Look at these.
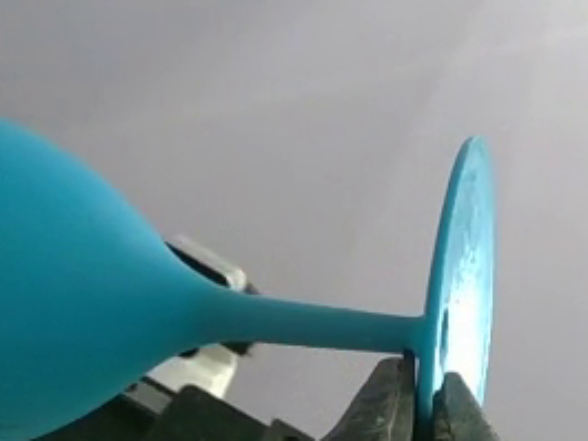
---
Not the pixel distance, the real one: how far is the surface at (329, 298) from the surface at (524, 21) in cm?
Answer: ~36.3 cm
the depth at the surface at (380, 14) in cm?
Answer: ~92.5 cm
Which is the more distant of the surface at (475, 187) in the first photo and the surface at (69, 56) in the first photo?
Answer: The surface at (69, 56) in the first photo
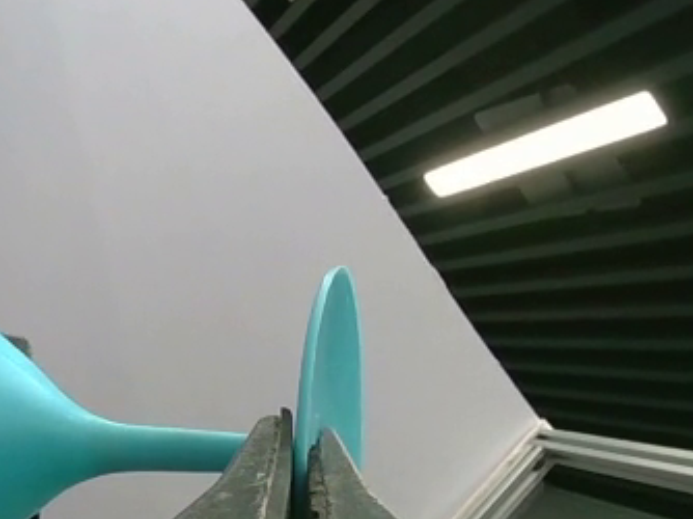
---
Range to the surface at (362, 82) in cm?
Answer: ~372.4 cm
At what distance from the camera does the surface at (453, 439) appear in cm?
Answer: ~95.4 cm
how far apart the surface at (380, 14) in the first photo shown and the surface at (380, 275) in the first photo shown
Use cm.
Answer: ~27.8 cm
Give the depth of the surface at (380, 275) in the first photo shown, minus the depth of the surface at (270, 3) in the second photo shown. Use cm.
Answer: -259.5 cm
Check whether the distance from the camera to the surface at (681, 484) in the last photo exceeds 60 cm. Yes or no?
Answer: Yes
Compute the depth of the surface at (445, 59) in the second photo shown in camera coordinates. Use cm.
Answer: ~323.0 cm
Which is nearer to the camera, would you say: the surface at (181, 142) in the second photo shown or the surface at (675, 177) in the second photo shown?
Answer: The surface at (181, 142) in the second photo shown
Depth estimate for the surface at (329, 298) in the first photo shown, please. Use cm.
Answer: ~87.6 cm
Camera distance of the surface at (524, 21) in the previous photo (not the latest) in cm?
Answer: ~91.7 cm
